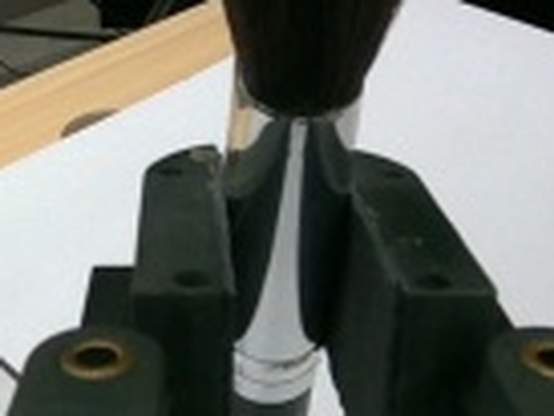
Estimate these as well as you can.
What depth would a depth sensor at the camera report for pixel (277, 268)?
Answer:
3.8 in.
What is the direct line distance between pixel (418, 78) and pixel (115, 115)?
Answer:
6.7 in.
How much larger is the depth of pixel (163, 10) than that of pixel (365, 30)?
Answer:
58.9 in.
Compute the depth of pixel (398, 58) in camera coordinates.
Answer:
20.2 in.
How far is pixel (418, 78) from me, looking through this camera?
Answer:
19.6 in.
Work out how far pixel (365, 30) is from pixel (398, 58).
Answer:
17.2 in.
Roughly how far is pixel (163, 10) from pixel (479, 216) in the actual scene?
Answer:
49.9 in.
